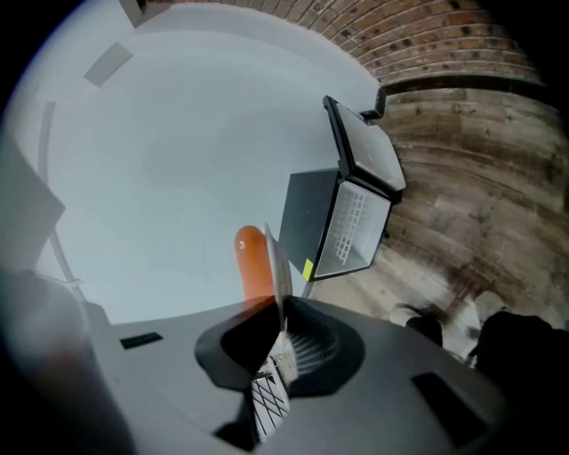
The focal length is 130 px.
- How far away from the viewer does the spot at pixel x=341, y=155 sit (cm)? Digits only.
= 37.5
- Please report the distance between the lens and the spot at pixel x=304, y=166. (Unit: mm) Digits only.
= 705
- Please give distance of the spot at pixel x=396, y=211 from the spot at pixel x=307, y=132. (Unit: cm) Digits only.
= 63.3
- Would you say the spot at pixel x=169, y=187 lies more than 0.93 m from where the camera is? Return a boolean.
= false
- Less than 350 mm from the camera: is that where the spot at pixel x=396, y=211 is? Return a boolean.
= false
